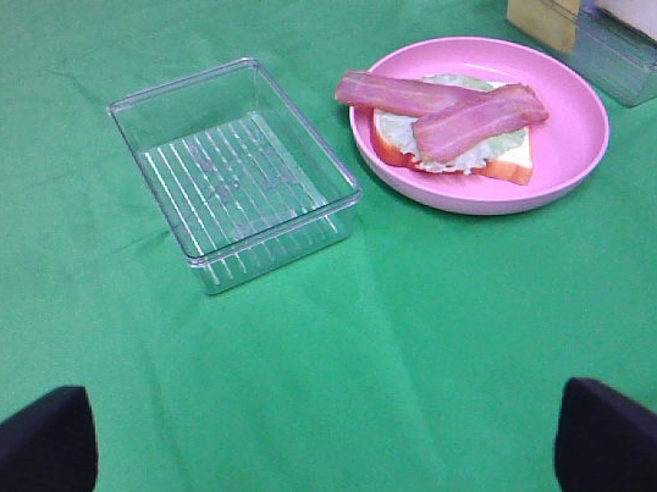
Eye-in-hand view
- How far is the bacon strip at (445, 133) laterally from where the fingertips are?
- About 10 cm to the right, I think.
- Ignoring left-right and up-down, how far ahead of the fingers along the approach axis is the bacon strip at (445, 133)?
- Approximately 38 cm.
